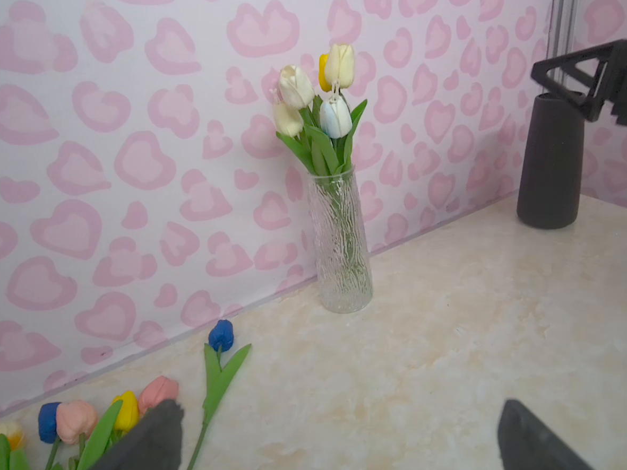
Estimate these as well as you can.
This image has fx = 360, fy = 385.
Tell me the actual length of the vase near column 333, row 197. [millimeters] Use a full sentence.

The actual length of the vase near column 333, row 197 is close to 195 millimeters.

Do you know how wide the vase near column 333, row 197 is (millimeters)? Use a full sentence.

The physical width of the vase near column 333, row 197 comes out to 73 millimeters.

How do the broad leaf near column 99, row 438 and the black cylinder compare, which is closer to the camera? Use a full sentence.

From the camera's viewpoint, the closer of the broad leaf near column 99, row 438 and the black cylinder is the broad leaf.

